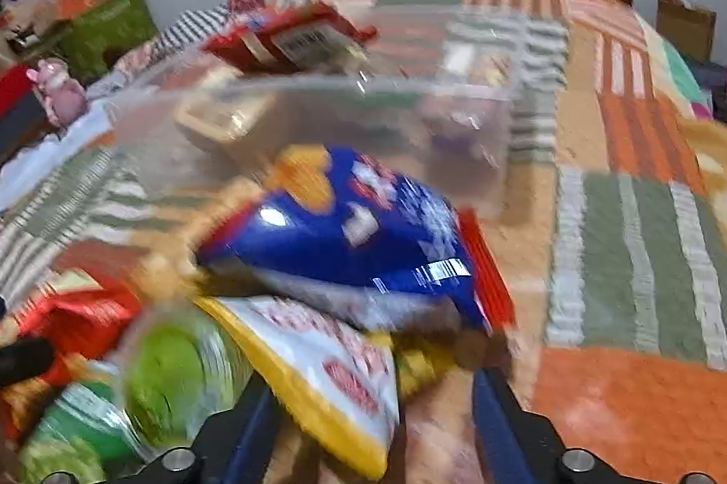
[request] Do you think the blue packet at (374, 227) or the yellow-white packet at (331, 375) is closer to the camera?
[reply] The yellow-white packet is in front.
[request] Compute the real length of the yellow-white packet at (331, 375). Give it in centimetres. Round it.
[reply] 6 centimetres or so.
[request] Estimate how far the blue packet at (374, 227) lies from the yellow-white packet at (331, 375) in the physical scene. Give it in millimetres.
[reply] Best guess: 53 millimetres.
